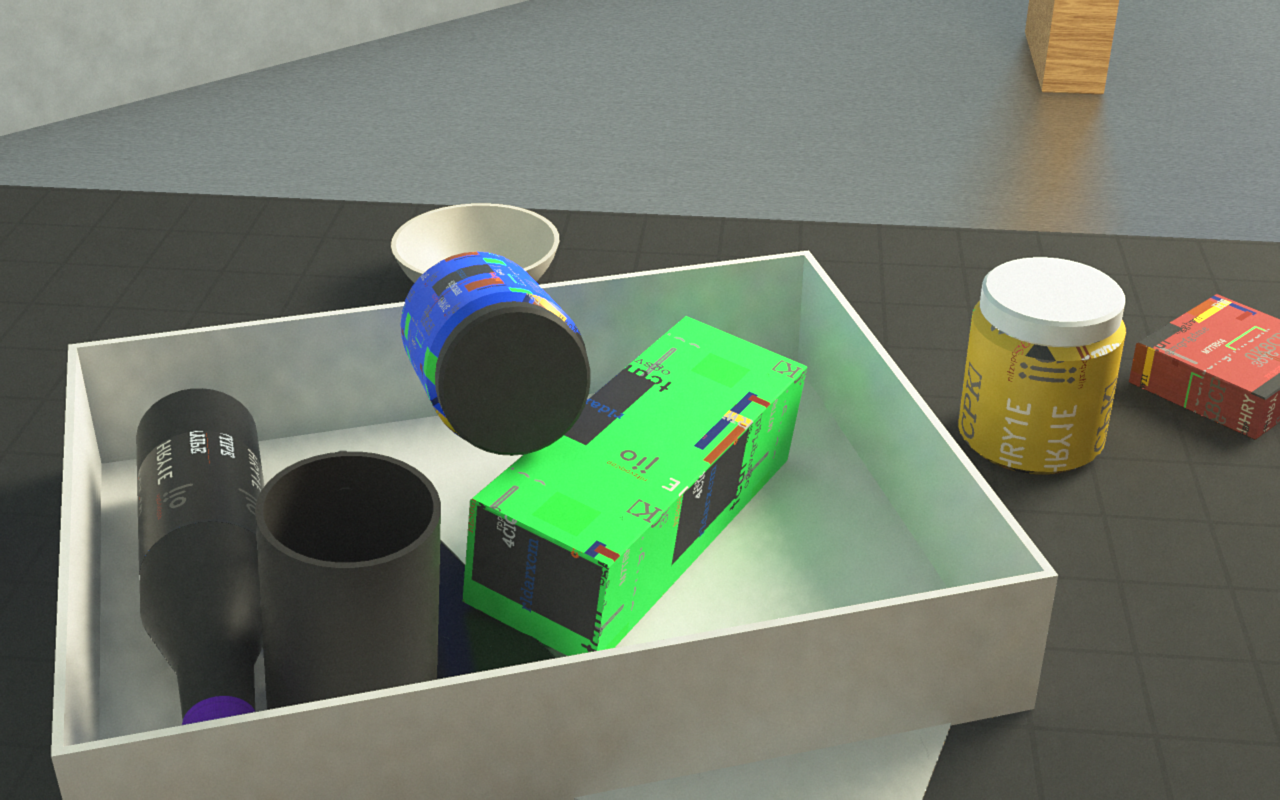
Give me the depth of the surface at (318, 33).
Estimated at 3563 millimetres.

Can you tell how far the bottle at pixel (201, 547) is from the camera?
715 millimetres, roughly.

Based on this photo, what's the distance between the jar at pixel (1042, 365) and the bowl at pixel (476, 234)?
That's roughly 400 millimetres.

At what distance from the camera does the surface at (919, 416) appear?
791 millimetres.

What distance is there between the surface at (1251, 192) and the surface at (1138, 83)?
I get 532 millimetres.

For this image, determine the depth of the bowl at pixel (476, 234).
I'd estimate 1066 millimetres.

From where this photo was taken, how far away is the jar at pixel (1042, 365)?
Looks like 829 millimetres.

